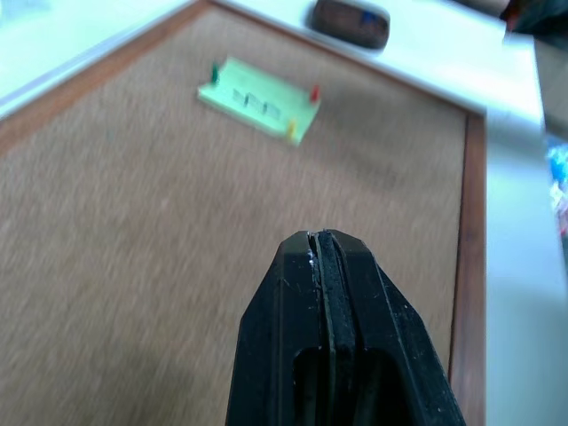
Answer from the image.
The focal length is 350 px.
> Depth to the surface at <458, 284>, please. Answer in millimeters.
207
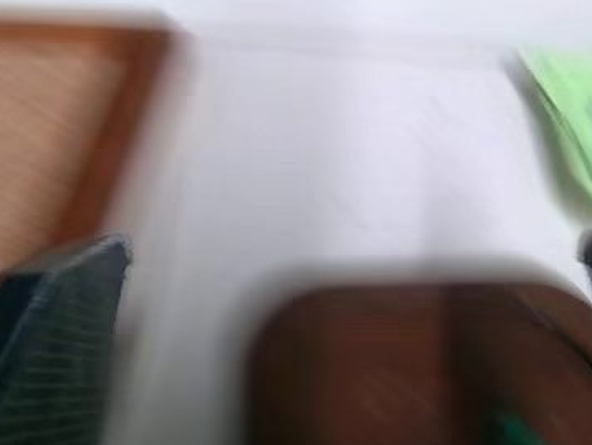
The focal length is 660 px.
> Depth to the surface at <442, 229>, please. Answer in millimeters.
203
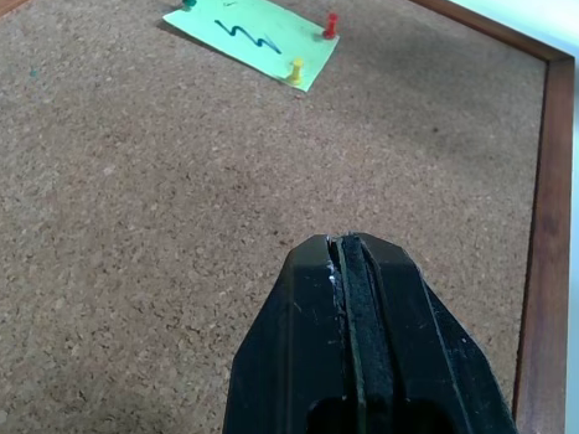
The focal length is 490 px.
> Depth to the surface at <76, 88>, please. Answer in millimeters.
212
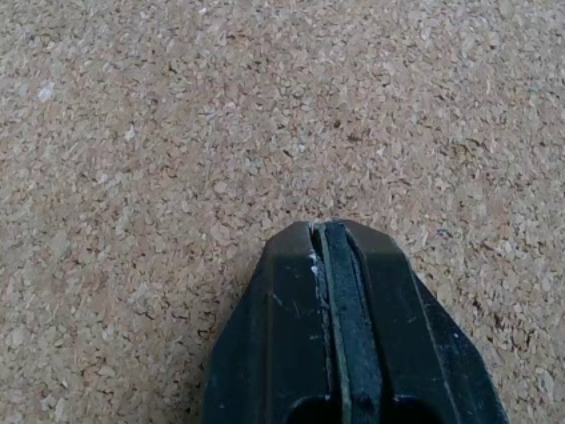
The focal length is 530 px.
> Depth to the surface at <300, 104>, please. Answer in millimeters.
122
